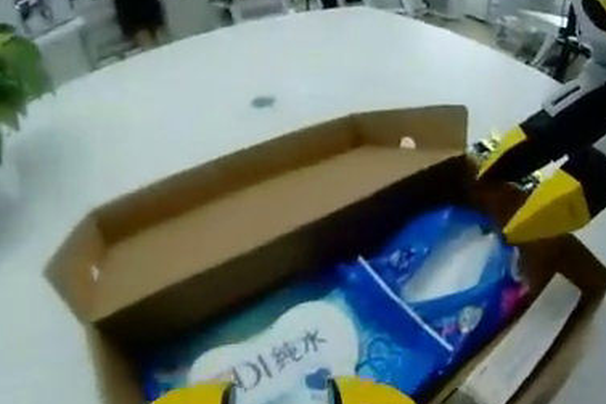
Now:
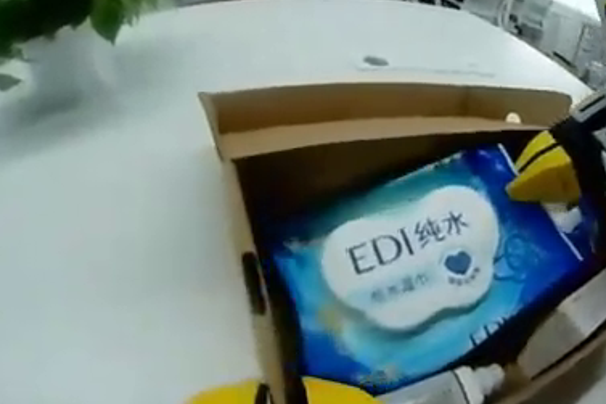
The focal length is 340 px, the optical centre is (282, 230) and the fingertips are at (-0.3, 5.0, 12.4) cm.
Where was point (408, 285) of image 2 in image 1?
out of view
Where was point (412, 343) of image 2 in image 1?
out of view
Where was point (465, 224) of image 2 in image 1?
[322, 340]
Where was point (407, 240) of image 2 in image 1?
[265, 365]
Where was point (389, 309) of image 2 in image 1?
out of view
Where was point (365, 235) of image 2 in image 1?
[226, 364]
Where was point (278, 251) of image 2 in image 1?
[153, 385]
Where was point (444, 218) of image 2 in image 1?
[300, 337]
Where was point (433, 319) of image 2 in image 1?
out of view
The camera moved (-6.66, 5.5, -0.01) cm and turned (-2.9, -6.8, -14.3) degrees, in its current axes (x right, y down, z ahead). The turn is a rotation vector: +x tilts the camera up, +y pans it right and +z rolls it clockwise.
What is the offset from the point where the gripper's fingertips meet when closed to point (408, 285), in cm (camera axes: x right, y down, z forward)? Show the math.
Match in image 1: out of view, so can't triangulate
Depth by eye ≈ 16.7 cm
Right of the camera ≈ 6.5 cm
Down from the camera ≈ 2.8 cm
From the fingertips = (right, down, depth) - fingertips = (6.5, 2.8, 16.7) - (-0.3, 5.0, 12.4) = (6.8, -2.2, 4.3) cm
Between the fingers? no
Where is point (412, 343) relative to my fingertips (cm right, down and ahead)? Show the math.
Match in image 1: out of view, so can't triangulate
Depth by eye ≈ 16.1 cm
Right of the camera ≈ 6.7 cm
Down from the camera ≈ 5.9 cm
From the fingertips = (right, down, depth) - fingertips = (6.7, 5.9, 16.1) - (-0.3, 5.0, 12.4) = (7.0, 0.9, 3.7) cm
Between the fingers? no
